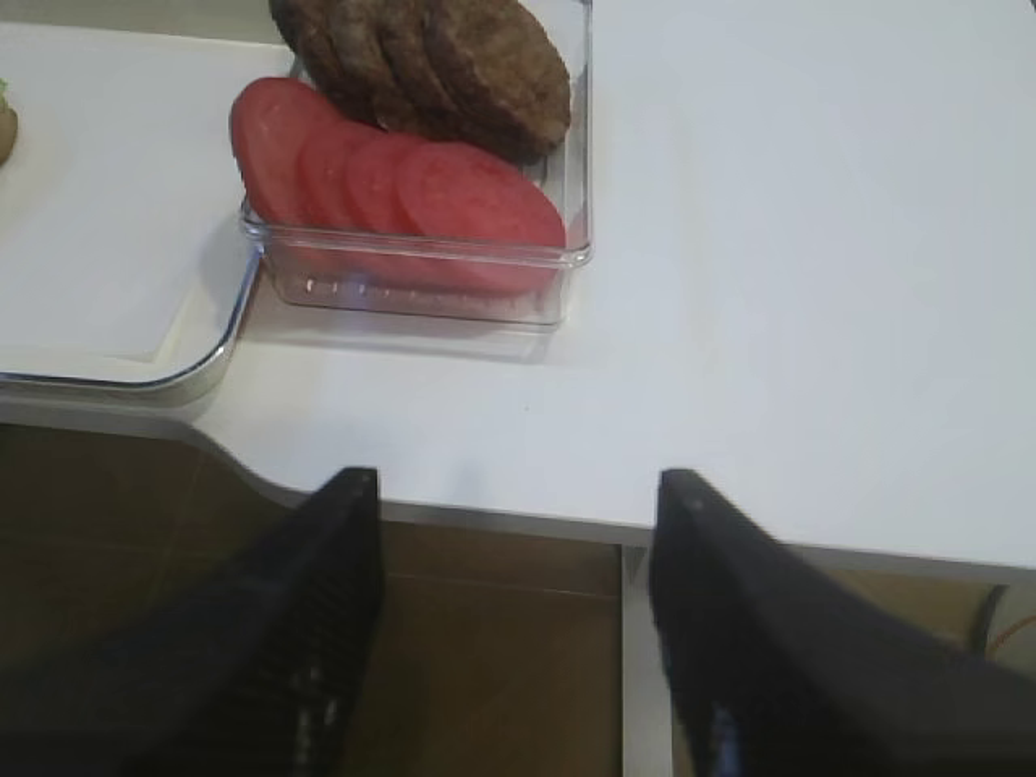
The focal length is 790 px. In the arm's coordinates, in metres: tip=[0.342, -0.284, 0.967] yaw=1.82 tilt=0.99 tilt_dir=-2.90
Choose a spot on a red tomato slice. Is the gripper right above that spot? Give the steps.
Red tomato slice: at (275, 114)
Going straight down, the gripper lands at: (513, 724)
Offset right in the picture ≈ -0.094 m
Offset up in the picture ≈ 0.211 m
Picture right, in the arm's axes = (cos(yaw), sin(yaw)) = (cos(1.82), sin(1.82)) = (-0.247, 0.969)
Picture up, in the arm's axes = (-sin(yaw), cos(yaw)) = (-0.969, -0.247)
Move = offset right × picture right + offset up × picture up = -0.094 × (-0.247, 0.969) + 0.211 × (-0.969, -0.247) = (-0.181, -0.143) m
Goal = tip + move = (0.342, -0.284) + (-0.181, -0.143) = (0.161, -0.427) m
Length of the move = √((-0.181)² + (-0.143)²) = 0.231 m
Lined up (within 0.02 m)? 0.231 ≥ 0.02, so no
